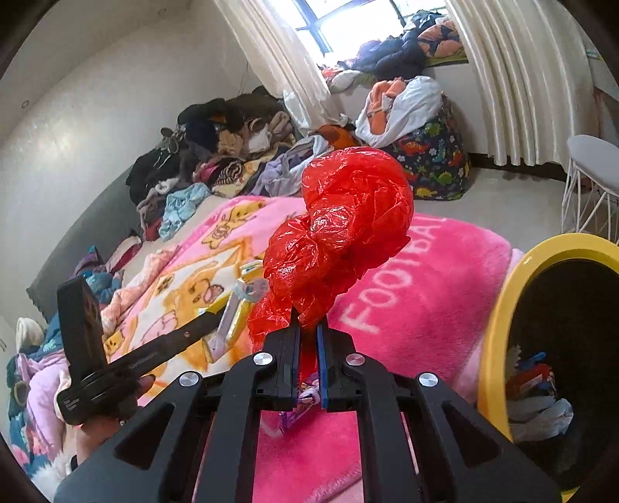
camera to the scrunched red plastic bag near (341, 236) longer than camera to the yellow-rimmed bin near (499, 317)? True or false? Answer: False
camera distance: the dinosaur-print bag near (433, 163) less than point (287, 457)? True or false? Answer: False
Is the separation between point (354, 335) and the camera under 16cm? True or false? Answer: False
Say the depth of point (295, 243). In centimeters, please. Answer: In this image, the depth of point (295, 243) is roughly 11cm.
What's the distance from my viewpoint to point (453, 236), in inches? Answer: Looking through the camera, point (453, 236) is about 10in away.
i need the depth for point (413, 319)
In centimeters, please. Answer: The z-distance from the camera to point (413, 319) is 22cm.
